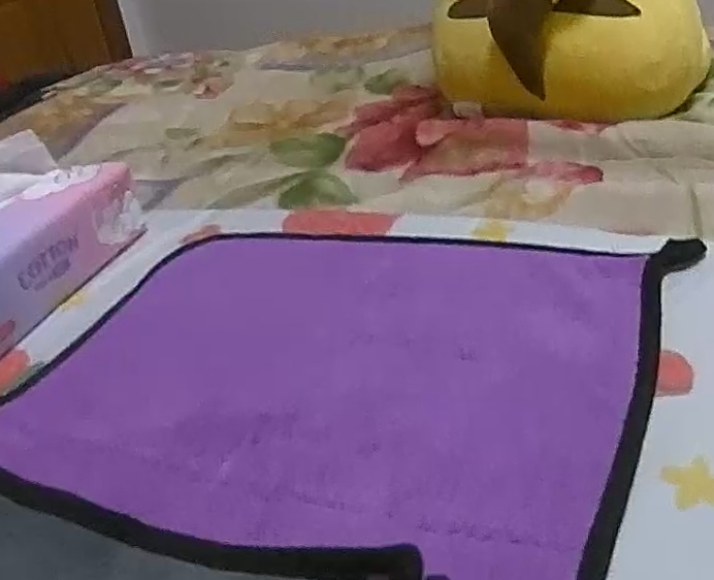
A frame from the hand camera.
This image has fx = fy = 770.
Let me know the depth of point 602,492. I need it in m.
=> 0.248
Estimate the camera's range to point 107,503. I need it in m.
=> 0.289
Quick one: depth of point 101,458? I need it in m.
=> 0.315
How far from the camera would you say point 136,334 is? I need it in m.
=> 0.400
Say whether point 324,299 is located less than 0.89 meters from the camera that shot this. Reply YES or NO.
=> YES
I need to know if point 679,222 is closer than 0.22 meters to the camera. Reply YES or NO.
=> NO
